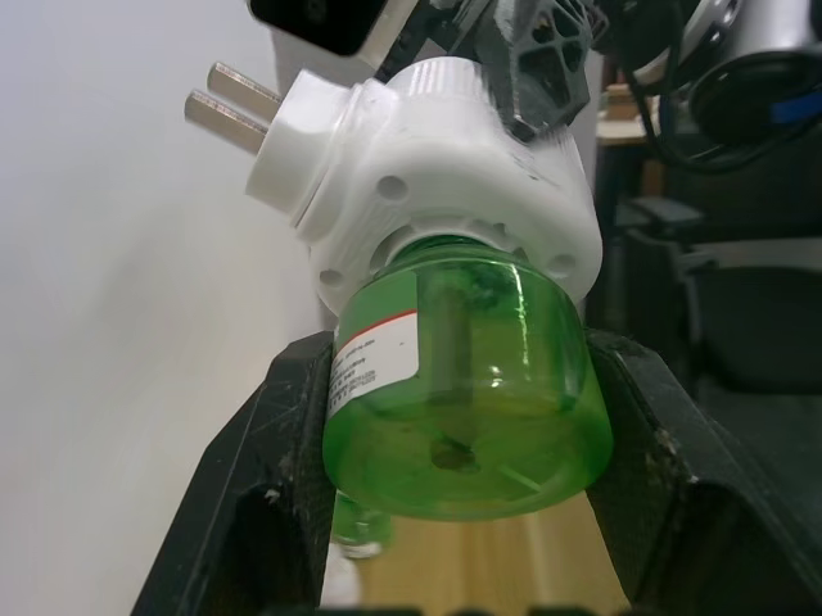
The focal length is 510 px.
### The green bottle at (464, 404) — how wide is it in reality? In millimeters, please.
38 millimetres

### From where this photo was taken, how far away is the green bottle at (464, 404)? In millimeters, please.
62 millimetres

